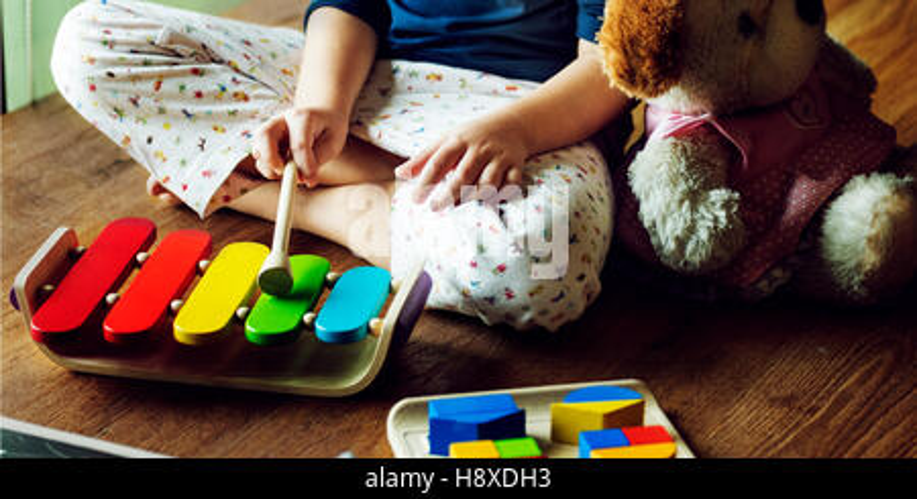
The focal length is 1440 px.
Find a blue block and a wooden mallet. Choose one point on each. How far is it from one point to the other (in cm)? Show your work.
Blue block: at (473, 420), depth ~ 89.2 cm
Wooden mallet: at (280, 245), depth ~ 98.9 cm
Difference across the image ~ 17.1 cm
Depth difference = 98.9 - 89.2 = 9.7 cm
Straight-line distance = sqrt(difference across the image**2 + depth difference**2) = sqrt(17.1**2 + 9.7**2) = 19.7 cm
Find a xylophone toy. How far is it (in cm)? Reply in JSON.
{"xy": [210, 312], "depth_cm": 96.6}
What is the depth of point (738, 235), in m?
0.998
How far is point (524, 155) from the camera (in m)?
1.022
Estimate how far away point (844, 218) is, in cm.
99.8
